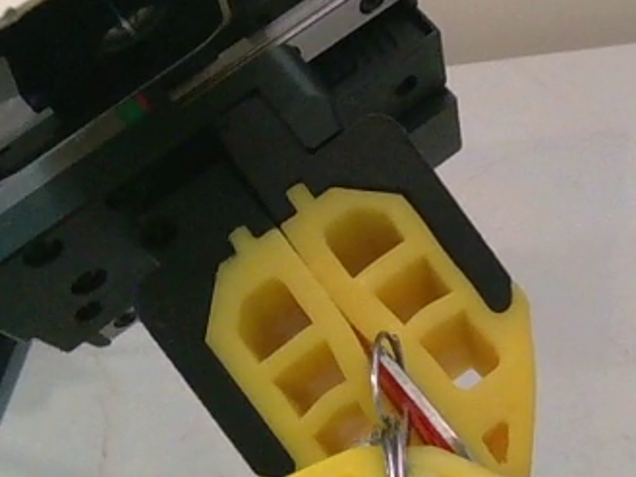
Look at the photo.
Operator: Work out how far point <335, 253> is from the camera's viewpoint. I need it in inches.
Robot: Close to 4.9 inches.
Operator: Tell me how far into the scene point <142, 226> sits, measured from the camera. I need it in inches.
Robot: Looks like 5.1 inches.
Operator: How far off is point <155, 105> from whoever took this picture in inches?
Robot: That's 5.1 inches.
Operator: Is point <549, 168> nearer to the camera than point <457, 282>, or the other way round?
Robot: It's point <457, 282>.
